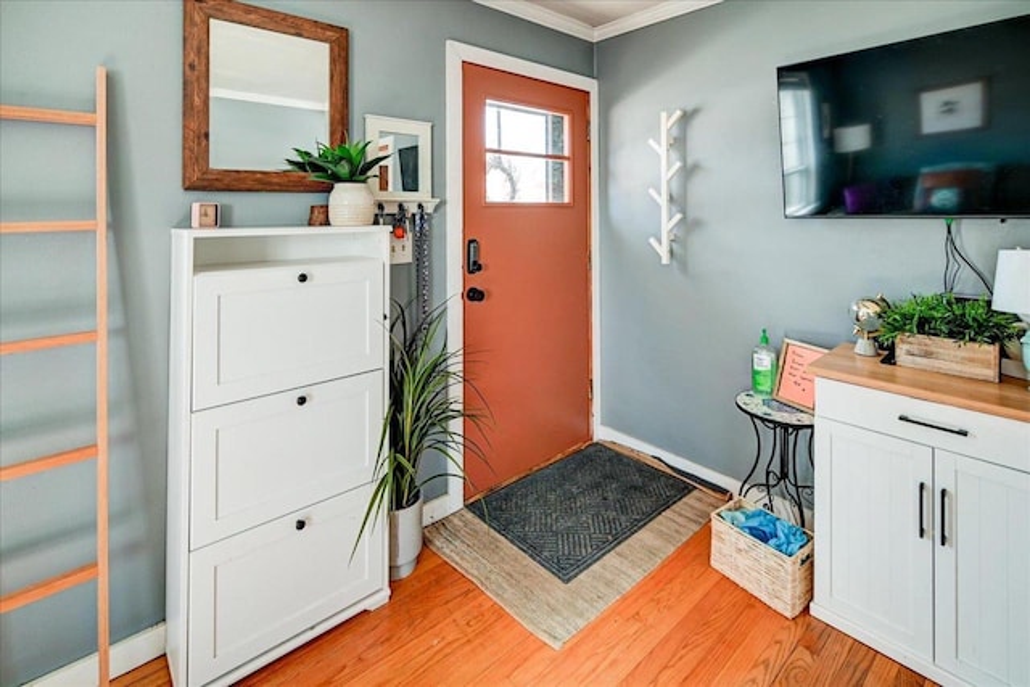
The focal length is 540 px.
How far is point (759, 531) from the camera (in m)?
2.061
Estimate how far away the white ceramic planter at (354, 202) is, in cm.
184.8
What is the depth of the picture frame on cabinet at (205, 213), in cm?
163.8
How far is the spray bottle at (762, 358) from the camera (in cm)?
234.0
